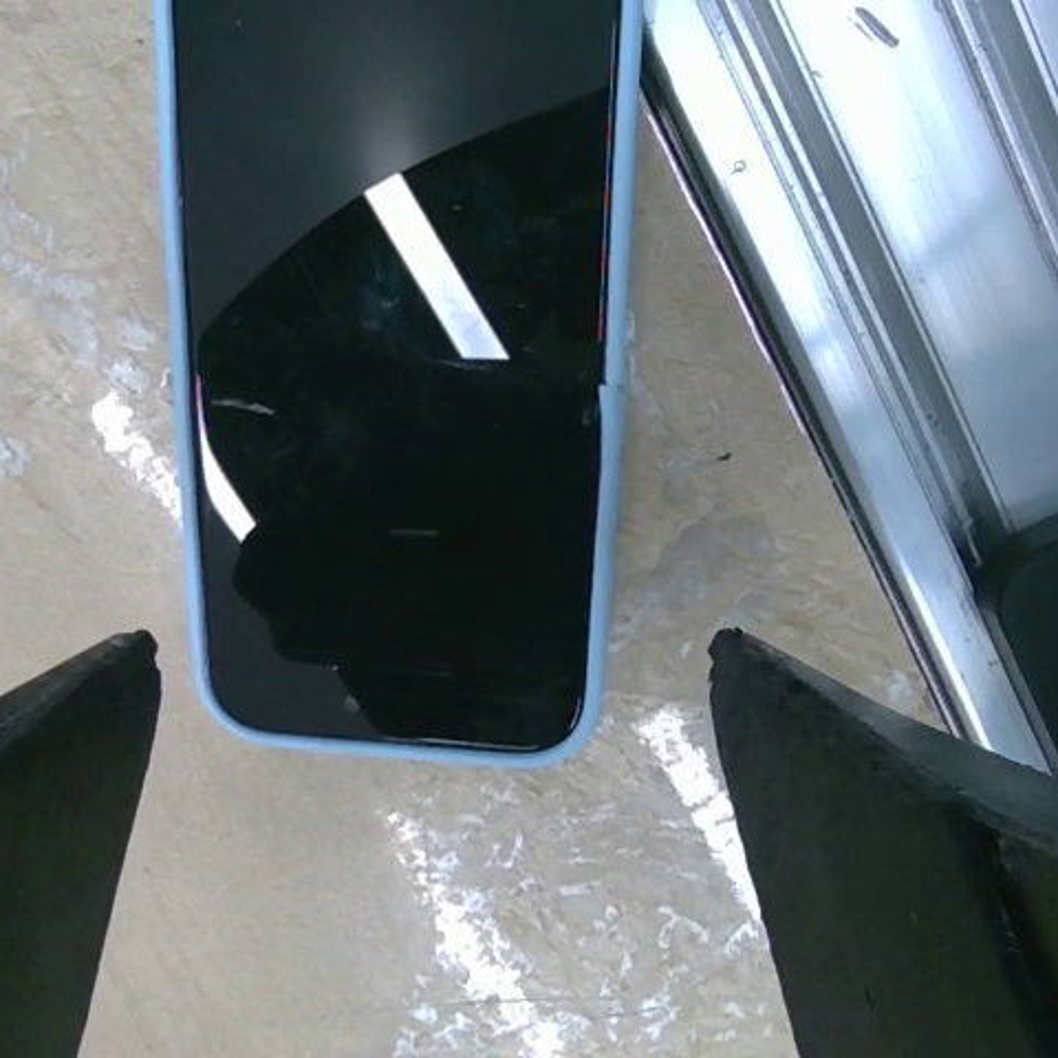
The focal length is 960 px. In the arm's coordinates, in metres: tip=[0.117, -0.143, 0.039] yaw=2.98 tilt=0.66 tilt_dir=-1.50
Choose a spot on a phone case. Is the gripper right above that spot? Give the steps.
Phone case: at (452, 754)
Where the gripper would land: (451, 670)
Gap right in the image ≈ 0.000 m
Gap up in the image ≈ -0.015 m
Image right, in the arm's axes = (cos(yaw), sin(yaw)) = (cos(2.98), sin(2.98)) = (-0.987, 0.161)
Image up, in the arm's axes = (-sin(yaw), cos(yaw)) = (-0.161, -0.987)
Move = gap right × image right + gap up × image up = 0.000 × (-0.987, 0.161) + (-0.015) × (-0.161, -0.987) = (0.002, 0.015) m
Target = tip + move = (0.117, -0.143) + (0.002, 0.015) = (0.119, -0.128) m
Length of the move = √(0.002² + 0.015²) = 0.015 m
Lined up (within 0.02 m)? 0.015 < 0.02, so yes
